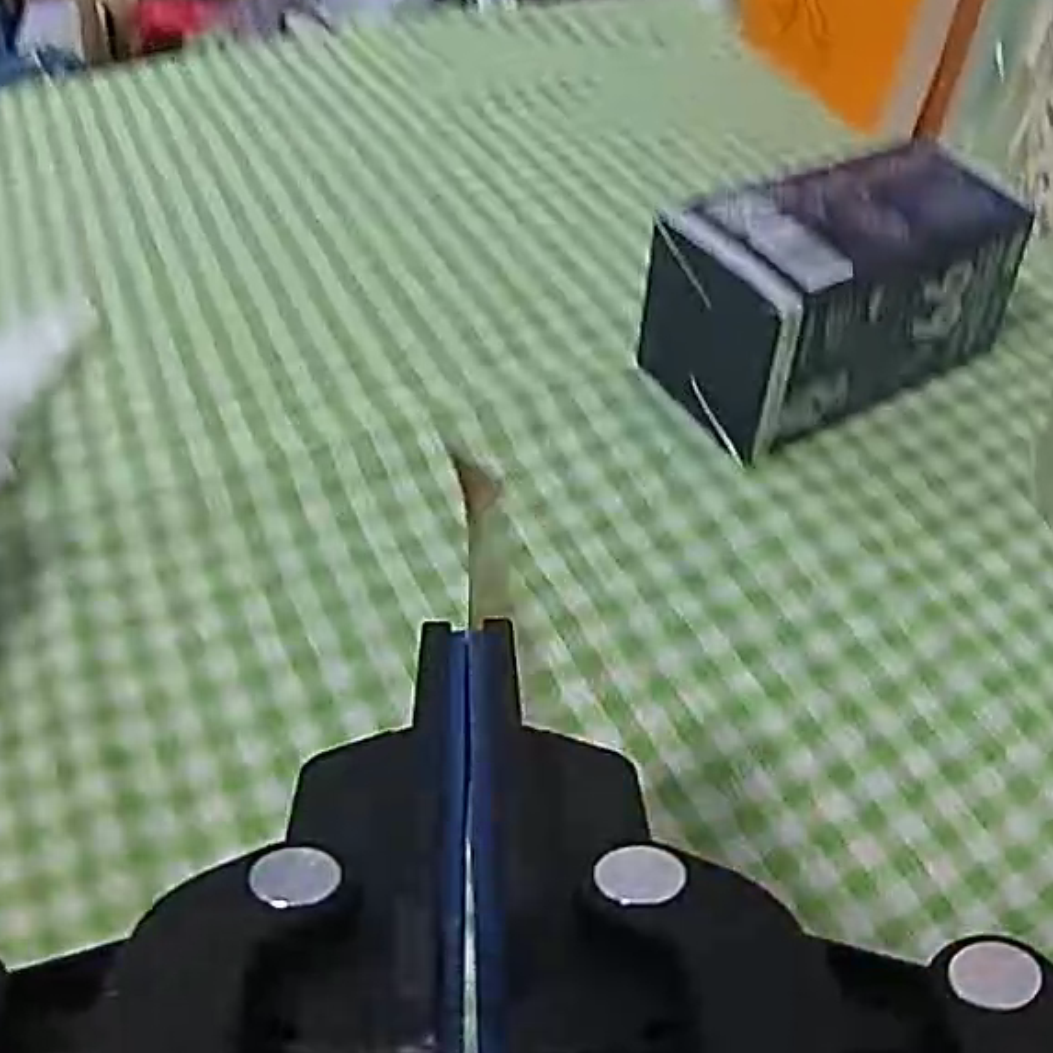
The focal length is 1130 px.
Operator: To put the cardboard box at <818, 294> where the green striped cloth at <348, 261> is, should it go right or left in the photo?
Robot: Left
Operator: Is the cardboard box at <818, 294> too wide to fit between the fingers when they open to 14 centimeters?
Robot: No
